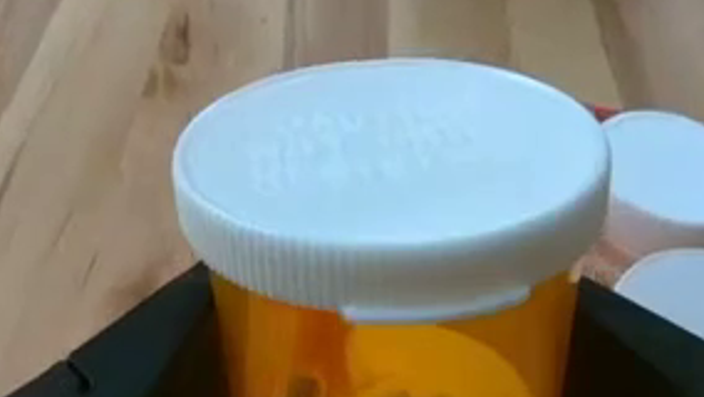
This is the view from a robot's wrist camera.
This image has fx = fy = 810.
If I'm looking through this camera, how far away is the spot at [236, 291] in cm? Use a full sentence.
The distance between the lens and the spot at [236, 291] is 8.0cm.
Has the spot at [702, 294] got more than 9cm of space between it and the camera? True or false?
True.
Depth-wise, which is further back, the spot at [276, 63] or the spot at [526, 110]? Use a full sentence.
Depth comparison of the spot at [276, 63] and the spot at [526, 110]: the farther is the spot at [276, 63].
